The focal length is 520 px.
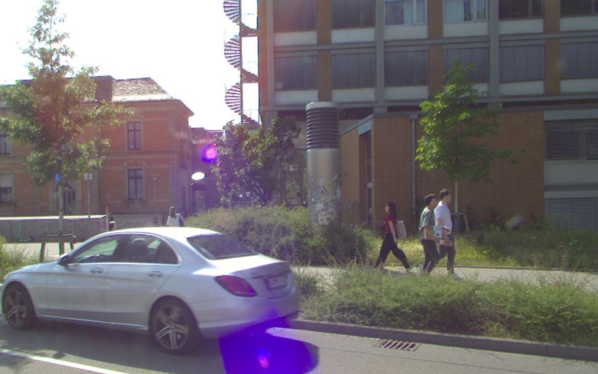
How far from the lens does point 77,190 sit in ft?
145

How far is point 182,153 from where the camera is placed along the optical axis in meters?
48.3

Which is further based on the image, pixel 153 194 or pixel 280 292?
pixel 153 194

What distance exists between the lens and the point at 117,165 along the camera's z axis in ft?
148

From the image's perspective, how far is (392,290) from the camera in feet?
25.3

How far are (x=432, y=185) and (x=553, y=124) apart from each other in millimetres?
5027

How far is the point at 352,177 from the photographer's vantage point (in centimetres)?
2563

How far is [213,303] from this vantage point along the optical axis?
5.62m

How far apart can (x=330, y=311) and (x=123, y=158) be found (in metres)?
41.1

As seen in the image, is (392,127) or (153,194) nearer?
(392,127)

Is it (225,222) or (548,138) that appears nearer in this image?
(225,222)

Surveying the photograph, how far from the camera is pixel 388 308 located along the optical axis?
24.1 feet

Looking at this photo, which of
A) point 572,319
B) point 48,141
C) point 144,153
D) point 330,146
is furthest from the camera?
point 144,153

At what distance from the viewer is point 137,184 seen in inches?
1785

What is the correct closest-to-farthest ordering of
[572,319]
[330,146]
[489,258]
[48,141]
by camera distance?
[572,319] → [48,141] → [489,258] → [330,146]

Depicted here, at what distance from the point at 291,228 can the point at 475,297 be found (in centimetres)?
797

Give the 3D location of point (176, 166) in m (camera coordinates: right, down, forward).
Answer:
(-10.85, -1.77, 45.15)

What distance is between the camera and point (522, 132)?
21.5 meters

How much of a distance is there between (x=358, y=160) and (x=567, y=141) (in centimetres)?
798

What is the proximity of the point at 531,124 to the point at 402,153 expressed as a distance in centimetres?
484

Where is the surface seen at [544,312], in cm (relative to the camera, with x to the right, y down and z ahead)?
(290, 145, 660)

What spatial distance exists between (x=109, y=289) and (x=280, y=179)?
26260mm

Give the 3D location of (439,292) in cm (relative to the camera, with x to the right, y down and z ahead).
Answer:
(185, 136, 722)
